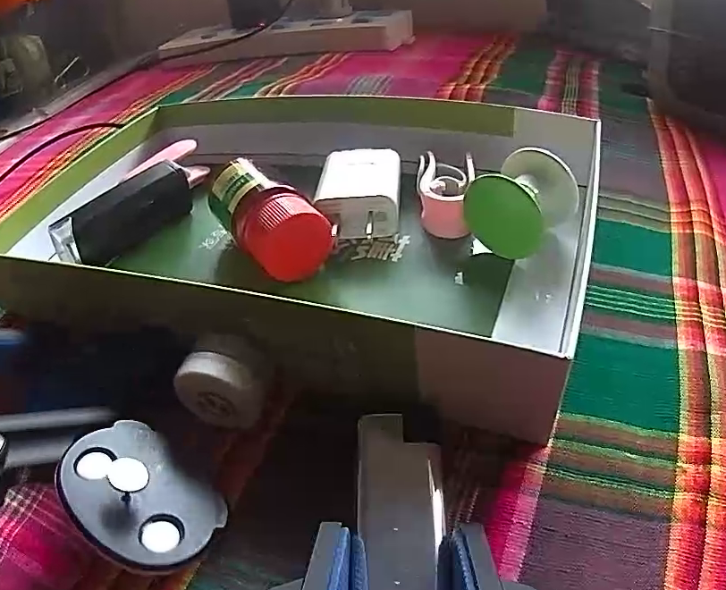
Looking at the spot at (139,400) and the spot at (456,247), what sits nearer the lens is the spot at (139,400).
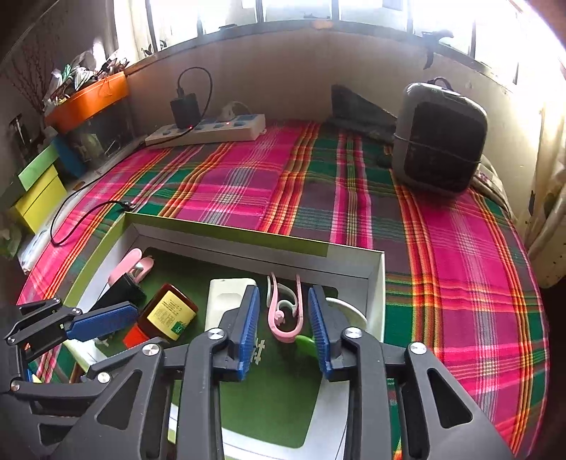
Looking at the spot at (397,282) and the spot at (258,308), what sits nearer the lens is the spot at (258,308).
